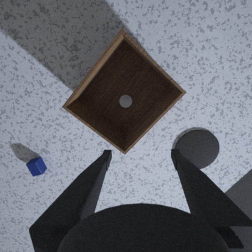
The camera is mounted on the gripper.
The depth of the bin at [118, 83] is 327 mm.
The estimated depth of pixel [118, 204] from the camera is 436 mm.
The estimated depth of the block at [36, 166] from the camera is 373 mm.
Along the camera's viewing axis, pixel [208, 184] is 107 mm out.
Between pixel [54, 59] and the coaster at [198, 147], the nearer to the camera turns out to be pixel [54, 59].
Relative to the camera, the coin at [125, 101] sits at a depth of 336 mm.
